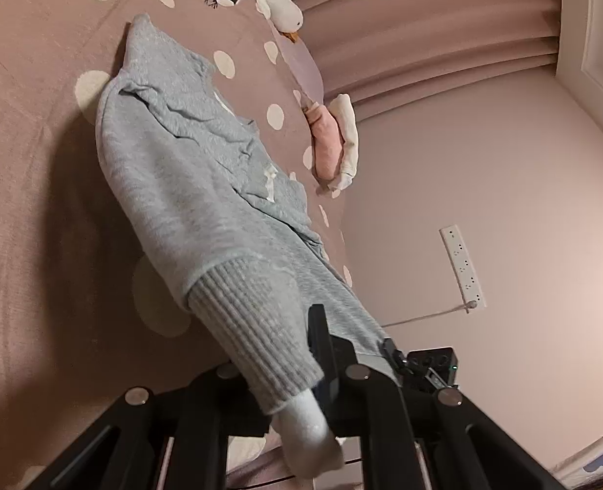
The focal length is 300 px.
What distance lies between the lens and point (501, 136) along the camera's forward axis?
4.379 ft

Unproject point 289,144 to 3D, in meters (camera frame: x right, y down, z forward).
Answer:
(-0.030, -0.259, 0.743)

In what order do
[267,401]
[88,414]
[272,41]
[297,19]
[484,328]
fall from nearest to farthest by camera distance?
[267,401]
[88,414]
[272,41]
[297,19]
[484,328]

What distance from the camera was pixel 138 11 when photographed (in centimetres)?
27.2

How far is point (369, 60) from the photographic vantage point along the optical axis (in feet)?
4.580

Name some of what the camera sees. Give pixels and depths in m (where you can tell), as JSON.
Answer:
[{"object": "grey sweater", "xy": [180, 173]}, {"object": "wall power strip", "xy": [463, 266], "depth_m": 1.206}, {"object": "dotted bedspread", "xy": [4, 212]}]

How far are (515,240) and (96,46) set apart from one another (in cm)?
152.6

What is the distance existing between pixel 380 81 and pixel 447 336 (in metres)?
1.412

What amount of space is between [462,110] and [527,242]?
89.6 cm

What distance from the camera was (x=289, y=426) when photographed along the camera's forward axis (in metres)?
0.070

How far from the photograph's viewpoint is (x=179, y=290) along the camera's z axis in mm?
82

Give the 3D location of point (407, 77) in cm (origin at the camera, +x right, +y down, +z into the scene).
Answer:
(62.9, -98.3, 149.1)

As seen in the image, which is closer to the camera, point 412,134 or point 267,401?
point 267,401

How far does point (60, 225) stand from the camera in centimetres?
14.8

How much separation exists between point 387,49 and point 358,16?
0.263 metres

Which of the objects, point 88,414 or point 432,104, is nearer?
point 88,414

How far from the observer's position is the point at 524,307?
39.96 inches

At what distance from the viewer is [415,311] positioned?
1230mm
